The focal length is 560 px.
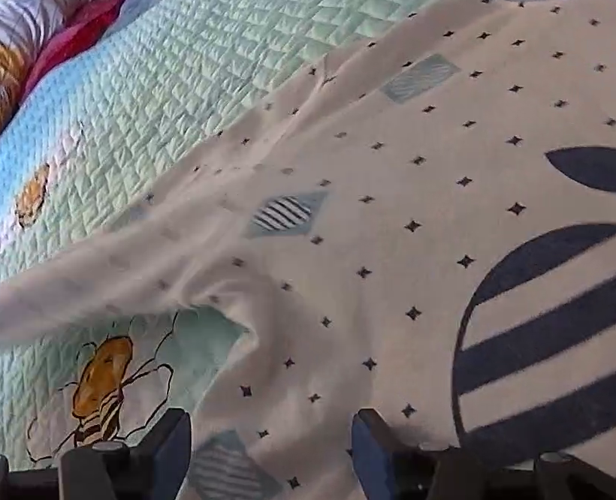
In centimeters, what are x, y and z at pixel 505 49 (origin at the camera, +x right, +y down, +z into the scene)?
(8.4, -8.6, 21.9)

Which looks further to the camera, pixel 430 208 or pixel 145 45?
pixel 145 45

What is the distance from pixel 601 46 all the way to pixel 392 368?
0.147 meters

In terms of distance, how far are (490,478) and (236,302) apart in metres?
0.138

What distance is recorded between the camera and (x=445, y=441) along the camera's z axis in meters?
0.143

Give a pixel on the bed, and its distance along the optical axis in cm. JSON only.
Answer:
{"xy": [140, 100], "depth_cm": 52.3}

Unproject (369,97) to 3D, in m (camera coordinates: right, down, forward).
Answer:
(0.029, -0.073, 0.260)

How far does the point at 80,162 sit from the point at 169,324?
330 millimetres

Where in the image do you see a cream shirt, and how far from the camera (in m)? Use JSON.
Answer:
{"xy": [538, 115], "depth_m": 0.188}

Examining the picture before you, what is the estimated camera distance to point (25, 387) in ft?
1.086

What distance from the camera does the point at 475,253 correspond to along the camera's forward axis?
0.173m

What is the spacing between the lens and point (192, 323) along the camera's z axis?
0.252 m

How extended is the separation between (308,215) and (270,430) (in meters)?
0.090

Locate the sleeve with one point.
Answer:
(64, 310)

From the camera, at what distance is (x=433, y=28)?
25.6cm

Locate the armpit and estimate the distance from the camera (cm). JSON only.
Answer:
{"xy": [248, 305], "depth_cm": 20.8}

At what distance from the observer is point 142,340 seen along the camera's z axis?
10.65 inches

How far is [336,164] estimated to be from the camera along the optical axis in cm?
24.1

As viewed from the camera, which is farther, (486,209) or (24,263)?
(24,263)

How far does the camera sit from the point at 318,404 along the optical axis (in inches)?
6.82

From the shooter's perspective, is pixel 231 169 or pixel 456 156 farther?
pixel 231 169
